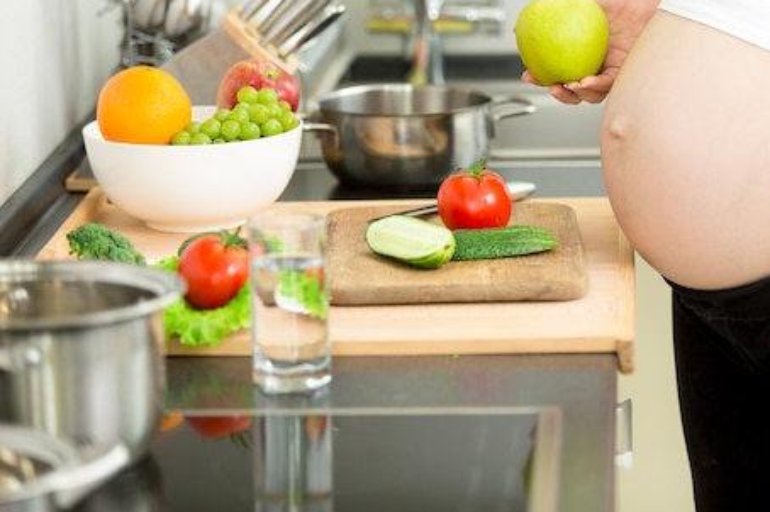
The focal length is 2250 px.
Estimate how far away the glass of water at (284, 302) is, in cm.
163.1
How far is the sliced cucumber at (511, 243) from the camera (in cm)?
192.7
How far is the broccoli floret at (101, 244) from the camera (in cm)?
186.9
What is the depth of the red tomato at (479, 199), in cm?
200.8
